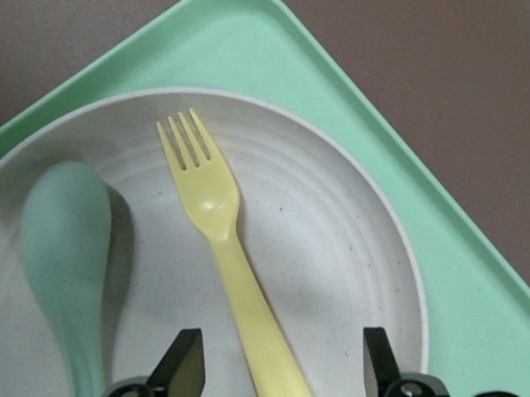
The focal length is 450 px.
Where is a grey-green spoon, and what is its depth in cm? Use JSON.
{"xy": [67, 213], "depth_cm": 17.9}
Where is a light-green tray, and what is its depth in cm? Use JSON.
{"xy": [232, 37], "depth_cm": 22.3}
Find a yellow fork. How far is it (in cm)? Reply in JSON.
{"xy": [203, 176], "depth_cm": 19.8}
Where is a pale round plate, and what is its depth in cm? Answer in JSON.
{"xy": [326, 244], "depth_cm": 20.4}
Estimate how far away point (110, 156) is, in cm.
19.7
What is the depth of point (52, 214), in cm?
17.8
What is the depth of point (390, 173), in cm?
21.3
